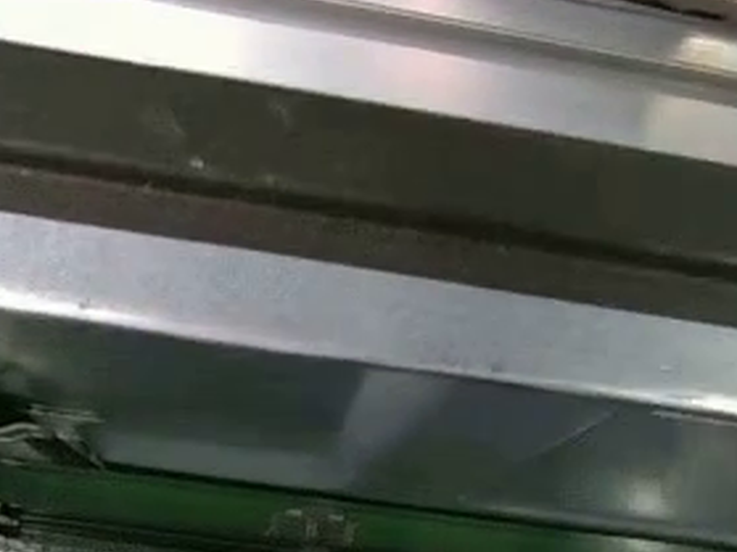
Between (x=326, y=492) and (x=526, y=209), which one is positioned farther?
(x=326, y=492)

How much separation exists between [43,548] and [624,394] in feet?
0.524

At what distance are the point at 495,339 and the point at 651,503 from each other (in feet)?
0.395

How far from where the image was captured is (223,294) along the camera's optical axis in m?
0.071

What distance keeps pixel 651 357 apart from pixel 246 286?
2.9 cm

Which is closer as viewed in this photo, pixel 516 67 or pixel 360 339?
pixel 360 339

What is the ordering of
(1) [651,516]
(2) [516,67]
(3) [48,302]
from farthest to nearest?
(2) [516,67]
(1) [651,516]
(3) [48,302]

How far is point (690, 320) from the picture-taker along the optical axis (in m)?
0.075

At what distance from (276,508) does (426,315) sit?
0.148 meters

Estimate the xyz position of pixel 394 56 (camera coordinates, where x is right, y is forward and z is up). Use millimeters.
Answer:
(7, 275, 55)

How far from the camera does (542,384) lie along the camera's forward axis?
7.2cm

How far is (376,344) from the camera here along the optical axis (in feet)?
0.235

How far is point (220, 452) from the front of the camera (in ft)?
0.603

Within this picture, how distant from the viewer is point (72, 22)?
26.6 cm

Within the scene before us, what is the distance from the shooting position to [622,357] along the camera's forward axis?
0.240 feet

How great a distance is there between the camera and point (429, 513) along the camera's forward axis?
21.2 centimetres

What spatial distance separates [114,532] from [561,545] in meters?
0.092

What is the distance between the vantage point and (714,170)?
7.7 centimetres

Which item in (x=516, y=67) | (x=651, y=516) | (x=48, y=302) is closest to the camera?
(x=48, y=302)

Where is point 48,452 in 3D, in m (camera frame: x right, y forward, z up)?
(-0.061, 0.197, -0.034)

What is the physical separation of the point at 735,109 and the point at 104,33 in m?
0.164

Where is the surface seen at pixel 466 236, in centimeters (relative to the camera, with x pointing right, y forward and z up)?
(0.7, 7.5, 0.3)

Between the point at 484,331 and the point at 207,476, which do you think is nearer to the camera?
the point at 484,331
